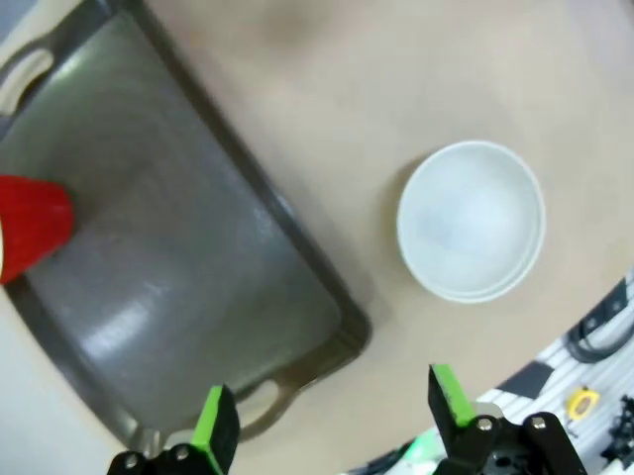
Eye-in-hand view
> Report the point-to-point distance between the surface at (x=598, y=74) and the surface at (x=169, y=160).
422 millimetres
> How far does the camera sit from the surface at (x=132, y=377)?
288 millimetres
> Report the depth value at the surface at (x=334, y=55).
253 millimetres
> At what distance from the camera does the surface at (x=537, y=65) appear?
253 millimetres
> Find the depth of the surface at (x=93, y=129).
237 millimetres
> From the camera, how far is the surface at (x=102, y=395)?
293 millimetres
> How far from the surface at (x=537, y=65) is the surface at (x=132, y=377)?
471 millimetres
> Find the distance between the surface at (x=598, y=74) and the camera.
256 millimetres
